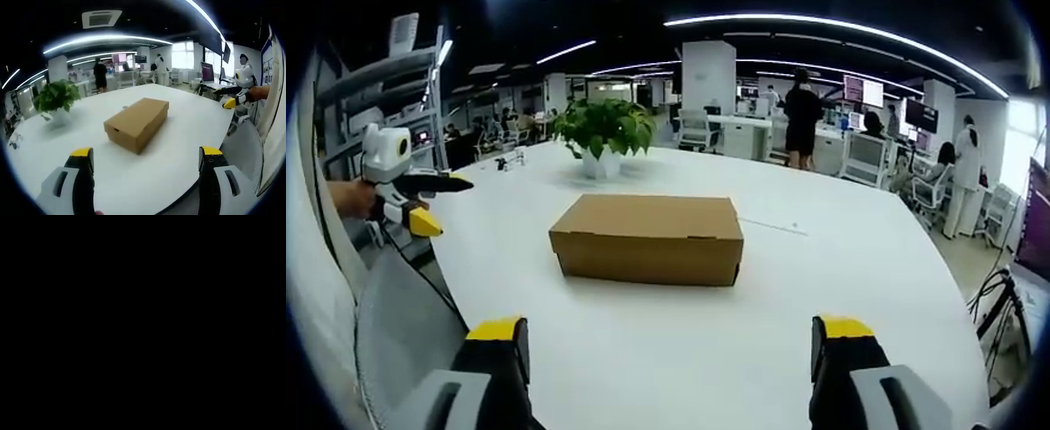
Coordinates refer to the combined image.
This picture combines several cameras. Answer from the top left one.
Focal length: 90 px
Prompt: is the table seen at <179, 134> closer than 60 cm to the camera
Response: Yes

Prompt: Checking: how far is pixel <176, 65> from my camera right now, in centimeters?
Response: 517.9 cm

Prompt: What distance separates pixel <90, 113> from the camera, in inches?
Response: 22.9 in

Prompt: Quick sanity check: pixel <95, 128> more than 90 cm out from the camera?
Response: No

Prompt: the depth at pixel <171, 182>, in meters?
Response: 0.193 m

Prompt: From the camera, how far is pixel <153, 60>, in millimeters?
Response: 6241 mm

